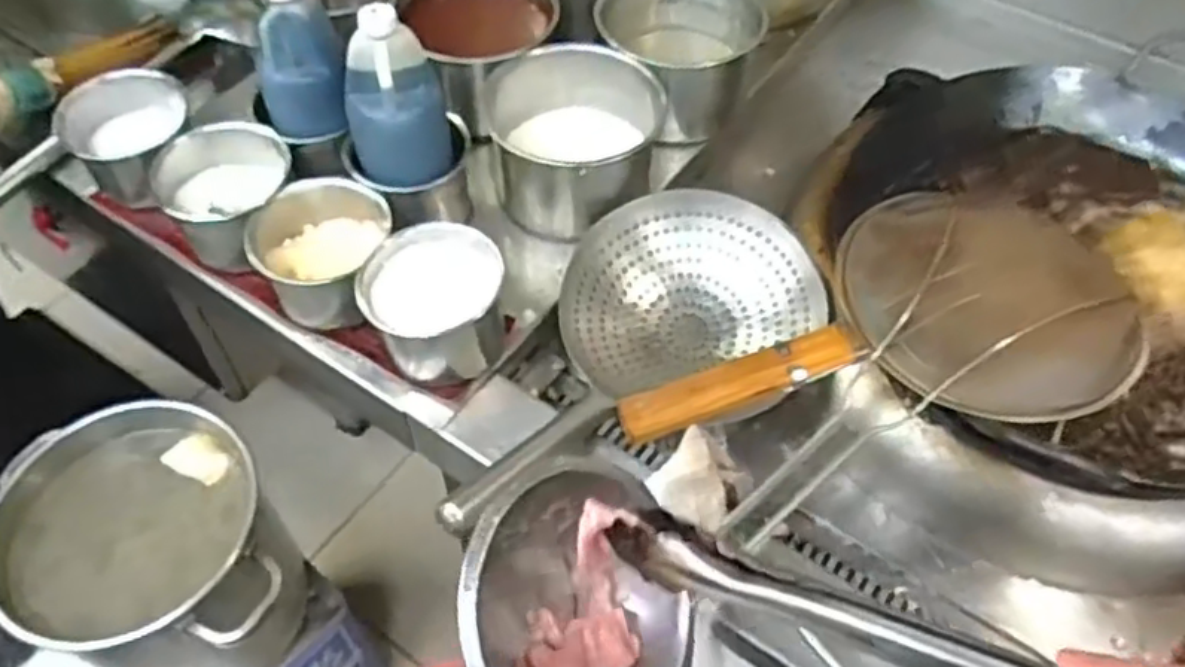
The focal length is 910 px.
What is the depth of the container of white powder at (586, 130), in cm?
92.5
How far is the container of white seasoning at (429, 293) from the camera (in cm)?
81.6
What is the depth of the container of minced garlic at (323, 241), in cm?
85.4
